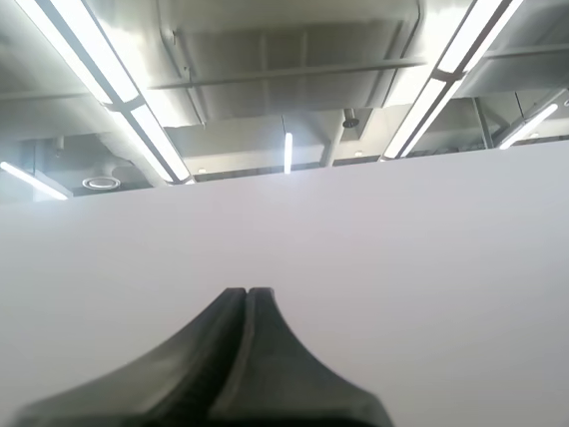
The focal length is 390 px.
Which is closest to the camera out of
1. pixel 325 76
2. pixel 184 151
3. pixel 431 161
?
pixel 431 161

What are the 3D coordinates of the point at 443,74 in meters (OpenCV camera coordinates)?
(0.924, -0.808, 2.229)

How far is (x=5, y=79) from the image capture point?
7.360ft

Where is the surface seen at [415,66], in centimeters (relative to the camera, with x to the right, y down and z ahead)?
(80.2, -89.9, 235.3)

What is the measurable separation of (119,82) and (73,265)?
6.006ft

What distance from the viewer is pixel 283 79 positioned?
2.396 m

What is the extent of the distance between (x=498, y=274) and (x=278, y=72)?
6.618 ft

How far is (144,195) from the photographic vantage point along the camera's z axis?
0.607m

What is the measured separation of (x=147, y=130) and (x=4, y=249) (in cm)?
219.5

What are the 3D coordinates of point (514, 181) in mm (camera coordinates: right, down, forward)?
(363, -51, 601)

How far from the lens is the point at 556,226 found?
1.914 ft

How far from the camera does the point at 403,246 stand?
57.9 cm

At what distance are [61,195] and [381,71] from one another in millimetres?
3083

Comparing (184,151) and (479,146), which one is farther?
(479,146)

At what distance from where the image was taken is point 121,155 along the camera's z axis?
354.2 centimetres

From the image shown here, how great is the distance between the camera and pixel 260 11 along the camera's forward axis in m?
1.907

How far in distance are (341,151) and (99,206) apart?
407.8 centimetres

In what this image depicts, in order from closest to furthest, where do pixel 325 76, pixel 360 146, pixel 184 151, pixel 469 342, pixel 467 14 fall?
pixel 469 342 < pixel 467 14 < pixel 325 76 < pixel 184 151 < pixel 360 146

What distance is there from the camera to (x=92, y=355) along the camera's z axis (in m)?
0.551

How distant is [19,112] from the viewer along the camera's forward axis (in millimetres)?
2561

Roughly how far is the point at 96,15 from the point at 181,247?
1756 millimetres

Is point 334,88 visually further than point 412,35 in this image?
Yes
